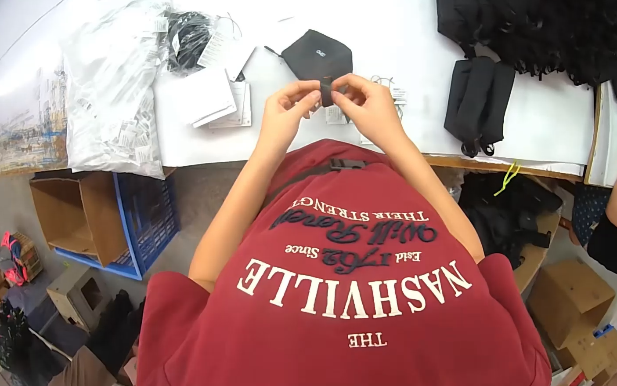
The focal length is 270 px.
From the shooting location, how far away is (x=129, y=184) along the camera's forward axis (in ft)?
3.381

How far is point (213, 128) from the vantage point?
0.556 meters

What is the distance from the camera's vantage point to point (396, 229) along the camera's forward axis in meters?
0.229

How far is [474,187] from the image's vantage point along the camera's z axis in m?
0.898

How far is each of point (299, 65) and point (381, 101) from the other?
192 millimetres

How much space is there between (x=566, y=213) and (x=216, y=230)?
1282 millimetres

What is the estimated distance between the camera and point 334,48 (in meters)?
0.410

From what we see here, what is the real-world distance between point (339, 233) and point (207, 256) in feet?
0.736

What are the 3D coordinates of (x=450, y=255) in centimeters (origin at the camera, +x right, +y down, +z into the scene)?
(11.9, 5.2, 20.1)

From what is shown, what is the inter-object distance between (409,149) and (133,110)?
1.820 feet

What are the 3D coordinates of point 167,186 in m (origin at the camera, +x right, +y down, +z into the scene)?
(-0.846, -0.045, 1.467)

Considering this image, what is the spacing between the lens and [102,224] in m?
0.916

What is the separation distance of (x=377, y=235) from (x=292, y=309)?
0.101 meters

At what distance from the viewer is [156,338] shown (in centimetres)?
19.0

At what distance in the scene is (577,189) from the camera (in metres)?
0.708

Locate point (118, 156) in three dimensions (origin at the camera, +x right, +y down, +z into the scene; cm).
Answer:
(-44.9, -8.9, 51.7)

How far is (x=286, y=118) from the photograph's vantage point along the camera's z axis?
0.343 m
